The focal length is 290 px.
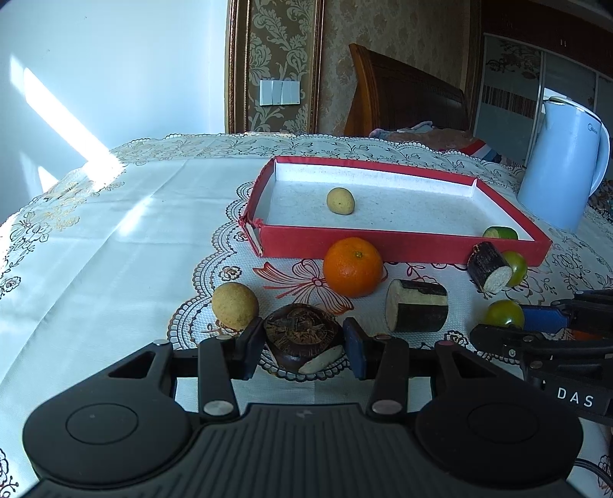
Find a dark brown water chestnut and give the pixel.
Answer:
(303, 336)

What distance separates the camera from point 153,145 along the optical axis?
0.572 m

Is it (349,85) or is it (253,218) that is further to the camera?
(349,85)

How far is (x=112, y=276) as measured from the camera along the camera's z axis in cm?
20.0

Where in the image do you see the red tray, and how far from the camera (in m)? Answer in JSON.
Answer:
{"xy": [383, 243], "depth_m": 0.223}

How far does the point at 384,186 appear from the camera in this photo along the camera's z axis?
387mm

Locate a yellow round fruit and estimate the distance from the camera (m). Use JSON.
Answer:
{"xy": [235, 305], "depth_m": 0.165}

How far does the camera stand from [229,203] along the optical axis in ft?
1.040

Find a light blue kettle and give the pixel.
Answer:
(561, 165)

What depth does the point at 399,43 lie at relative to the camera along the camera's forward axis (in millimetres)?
1262

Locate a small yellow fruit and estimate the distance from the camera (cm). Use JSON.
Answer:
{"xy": [340, 201], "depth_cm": 29.7}

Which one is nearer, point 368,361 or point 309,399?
point 368,361

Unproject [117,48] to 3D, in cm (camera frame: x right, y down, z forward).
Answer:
(-51.6, -57.2, 50.7)

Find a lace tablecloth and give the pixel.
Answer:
[115,238]

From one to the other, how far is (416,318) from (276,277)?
107mm

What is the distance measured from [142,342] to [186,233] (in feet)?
0.435

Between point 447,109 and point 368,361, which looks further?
point 447,109

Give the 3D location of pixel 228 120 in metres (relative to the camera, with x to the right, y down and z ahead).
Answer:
(-0.233, -0.417, 0.799)

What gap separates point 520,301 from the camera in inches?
8.10

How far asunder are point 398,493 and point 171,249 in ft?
0.811

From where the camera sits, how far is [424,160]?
569mm

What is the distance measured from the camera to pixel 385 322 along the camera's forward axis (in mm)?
187

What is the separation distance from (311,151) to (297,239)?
371mm
